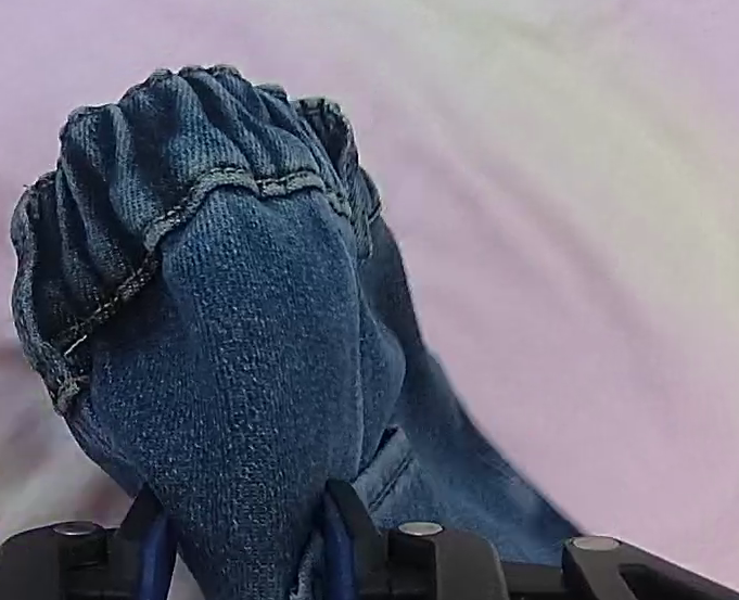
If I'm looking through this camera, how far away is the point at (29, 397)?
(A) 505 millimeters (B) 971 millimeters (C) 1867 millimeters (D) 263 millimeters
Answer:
D
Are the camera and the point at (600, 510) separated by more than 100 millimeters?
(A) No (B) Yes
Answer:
B
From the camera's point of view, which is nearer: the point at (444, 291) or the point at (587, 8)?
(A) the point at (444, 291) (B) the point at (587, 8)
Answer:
A
